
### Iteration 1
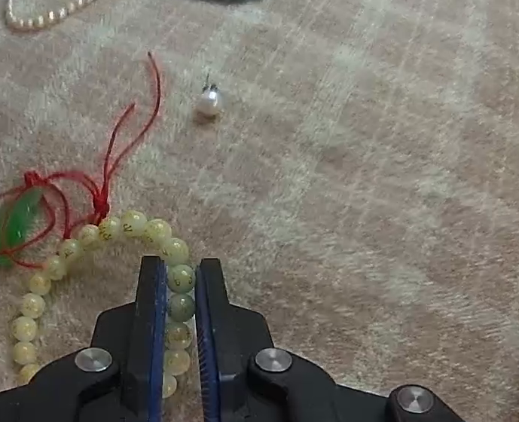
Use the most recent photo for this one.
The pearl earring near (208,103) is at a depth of 157 millimeters.

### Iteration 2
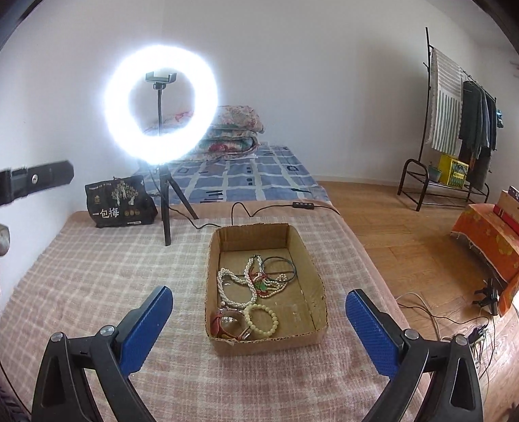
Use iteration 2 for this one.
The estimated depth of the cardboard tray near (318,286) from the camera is 310 millimeters.
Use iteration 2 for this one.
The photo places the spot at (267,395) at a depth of 196 millimeters.
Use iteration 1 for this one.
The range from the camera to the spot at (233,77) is 168 millimeters.
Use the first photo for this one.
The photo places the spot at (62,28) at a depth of 170 millimeters.
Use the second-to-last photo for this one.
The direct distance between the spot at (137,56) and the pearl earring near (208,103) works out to 38 millimeters.
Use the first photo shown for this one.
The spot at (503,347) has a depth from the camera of 140 millimeters.
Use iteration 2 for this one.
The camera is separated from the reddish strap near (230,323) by 293 millimeters.
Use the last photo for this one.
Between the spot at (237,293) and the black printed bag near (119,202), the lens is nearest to the spot at (237,293).
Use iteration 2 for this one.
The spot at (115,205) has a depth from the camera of 527 millimeters.
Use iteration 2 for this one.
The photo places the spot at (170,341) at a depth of 262 millimeters.
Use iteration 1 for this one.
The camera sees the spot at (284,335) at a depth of 136 millimeters.
